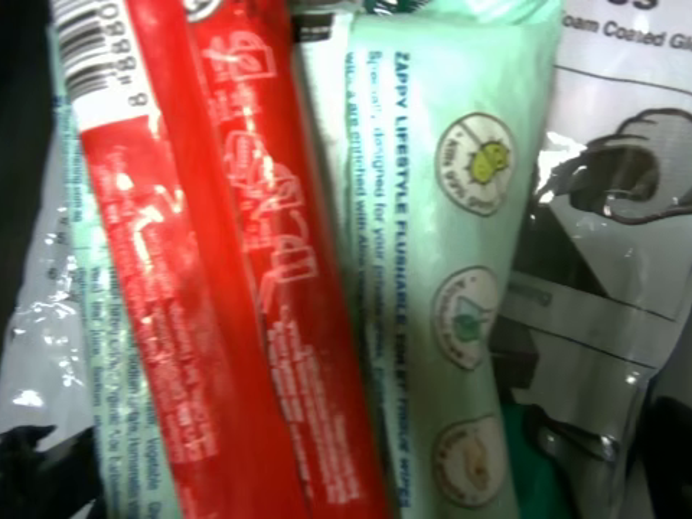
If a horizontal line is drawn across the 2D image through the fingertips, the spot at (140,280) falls above it.
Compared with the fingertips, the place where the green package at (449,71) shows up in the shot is higher.
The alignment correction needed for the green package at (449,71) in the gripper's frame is 0.7cm to the right and 6.7cm up.
